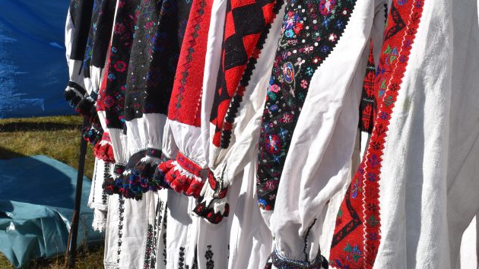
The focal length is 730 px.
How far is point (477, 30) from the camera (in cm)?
94.2
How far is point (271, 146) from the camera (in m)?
1.079
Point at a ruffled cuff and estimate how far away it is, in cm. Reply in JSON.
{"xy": [140, 175], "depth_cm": 136.7}
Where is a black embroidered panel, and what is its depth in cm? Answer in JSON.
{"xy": [315, 13], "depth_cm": 107.4}
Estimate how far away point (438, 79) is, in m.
0.921
